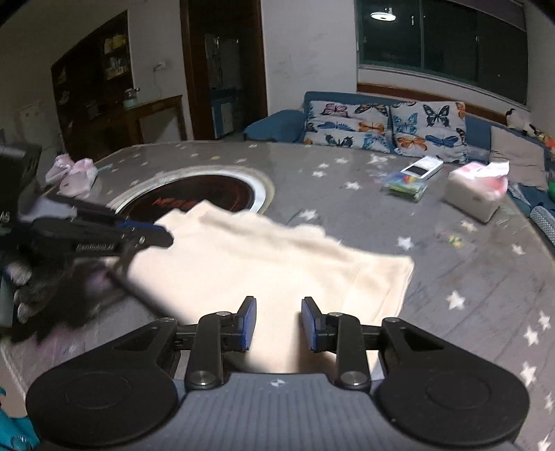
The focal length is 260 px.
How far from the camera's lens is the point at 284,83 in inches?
75.75

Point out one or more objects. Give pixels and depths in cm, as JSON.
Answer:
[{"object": "garment", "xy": [260, 264], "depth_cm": 23.0}]

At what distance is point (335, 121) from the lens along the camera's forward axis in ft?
5.576

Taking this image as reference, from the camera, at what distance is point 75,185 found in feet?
1.525

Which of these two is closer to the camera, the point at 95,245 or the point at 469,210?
the point at 95,245

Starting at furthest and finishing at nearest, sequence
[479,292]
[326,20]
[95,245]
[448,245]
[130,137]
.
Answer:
[130,137] → [326,20] → [448,245] → [479,292] → [95,245]

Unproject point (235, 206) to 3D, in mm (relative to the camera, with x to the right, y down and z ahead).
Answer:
(-62, -50, 373)

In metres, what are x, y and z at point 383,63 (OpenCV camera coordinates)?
(1.095, -1.827, 2.038)

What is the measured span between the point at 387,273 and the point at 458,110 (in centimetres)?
197.5

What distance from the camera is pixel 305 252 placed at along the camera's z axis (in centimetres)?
23.9

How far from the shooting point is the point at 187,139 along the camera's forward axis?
253.9cm

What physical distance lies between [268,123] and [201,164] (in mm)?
1100

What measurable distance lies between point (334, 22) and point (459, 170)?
201.1 cm

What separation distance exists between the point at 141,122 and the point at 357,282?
312.7 centimetres

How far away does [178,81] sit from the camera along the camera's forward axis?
216.7 centimetres

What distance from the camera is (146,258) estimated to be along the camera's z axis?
22.7 centimetres

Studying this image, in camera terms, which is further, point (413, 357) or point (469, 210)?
point (469, 210)

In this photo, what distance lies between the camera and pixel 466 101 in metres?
1.717
